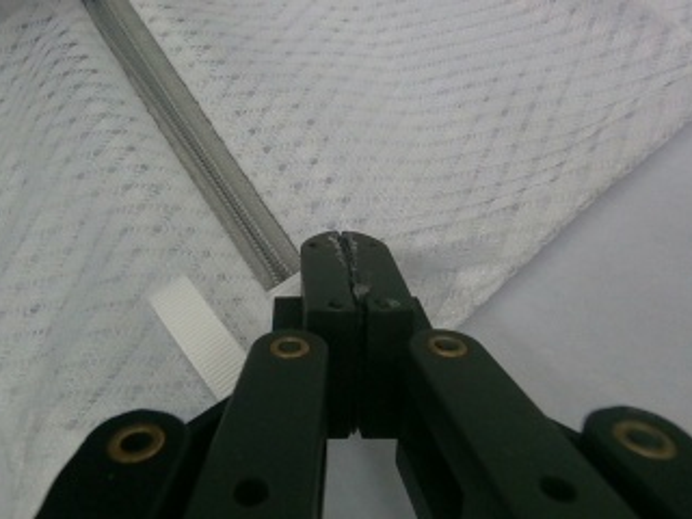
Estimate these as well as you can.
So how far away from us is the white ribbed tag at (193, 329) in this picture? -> 8.7 centimeters.
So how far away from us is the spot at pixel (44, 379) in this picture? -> 9.1 centimeters.
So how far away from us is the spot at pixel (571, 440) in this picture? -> 6.0 centimeters.
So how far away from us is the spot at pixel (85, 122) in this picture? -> 13.6 centimeters.
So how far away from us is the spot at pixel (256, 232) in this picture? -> 11.4 centimeters.
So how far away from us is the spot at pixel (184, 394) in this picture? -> 8.7 centimeters.
